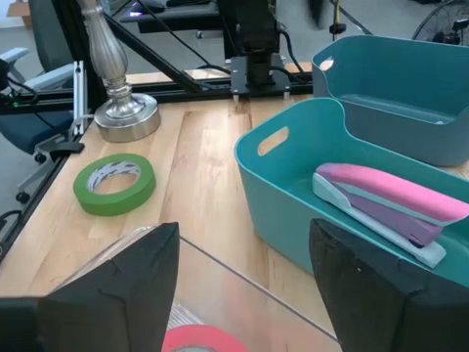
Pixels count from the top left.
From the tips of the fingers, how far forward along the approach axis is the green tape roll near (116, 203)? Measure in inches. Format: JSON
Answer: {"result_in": 11.9}
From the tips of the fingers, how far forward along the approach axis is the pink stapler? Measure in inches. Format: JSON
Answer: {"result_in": 8.0}
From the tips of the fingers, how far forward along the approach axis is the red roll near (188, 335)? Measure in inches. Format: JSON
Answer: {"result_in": 4.7}
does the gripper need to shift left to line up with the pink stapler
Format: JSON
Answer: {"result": false}
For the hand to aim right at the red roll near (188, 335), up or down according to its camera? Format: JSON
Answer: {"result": "down"}
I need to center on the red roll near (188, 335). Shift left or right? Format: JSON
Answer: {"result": "left"}
